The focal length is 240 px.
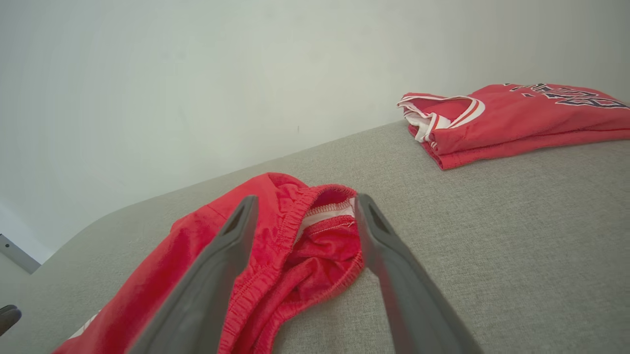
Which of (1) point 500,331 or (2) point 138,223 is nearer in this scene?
(1) point 500,331

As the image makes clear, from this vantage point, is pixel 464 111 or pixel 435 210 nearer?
pixel 435 210

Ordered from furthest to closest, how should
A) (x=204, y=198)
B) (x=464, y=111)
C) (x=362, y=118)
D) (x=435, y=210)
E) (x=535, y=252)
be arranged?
(x=362, y=118)
(x=204, y=198)
(x=464, y=111)
(x=435, y=210)
(x=535, y=252)

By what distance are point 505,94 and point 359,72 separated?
32.0 centimetres

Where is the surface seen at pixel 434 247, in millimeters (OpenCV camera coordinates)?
(96, 41, 192)

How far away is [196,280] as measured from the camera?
6.9 cm

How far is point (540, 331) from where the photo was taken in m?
0.131

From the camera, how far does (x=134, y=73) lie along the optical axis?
568 millimetres

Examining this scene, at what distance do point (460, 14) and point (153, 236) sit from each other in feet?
2.299

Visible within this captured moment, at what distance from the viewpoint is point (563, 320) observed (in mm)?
130

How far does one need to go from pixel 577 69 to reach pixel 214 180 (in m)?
0.830

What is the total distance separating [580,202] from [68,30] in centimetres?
94.0

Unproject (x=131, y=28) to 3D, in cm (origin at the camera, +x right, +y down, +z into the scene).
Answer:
(-41.1, -37.7, 51.8)

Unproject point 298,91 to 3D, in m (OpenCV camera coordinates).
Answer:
(-0.040, -0.250, 0.571)

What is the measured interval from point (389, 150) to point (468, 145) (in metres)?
0.107

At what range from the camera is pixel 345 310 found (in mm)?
177

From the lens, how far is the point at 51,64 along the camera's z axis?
561 millimetres

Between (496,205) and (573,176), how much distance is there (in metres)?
0.075

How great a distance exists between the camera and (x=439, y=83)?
1.783 ft

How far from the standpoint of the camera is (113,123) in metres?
0.635

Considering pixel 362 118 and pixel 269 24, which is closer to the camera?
pixel 269 24

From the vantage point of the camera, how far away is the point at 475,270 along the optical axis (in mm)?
169

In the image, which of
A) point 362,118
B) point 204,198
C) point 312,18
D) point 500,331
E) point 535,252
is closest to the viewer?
point 500,331
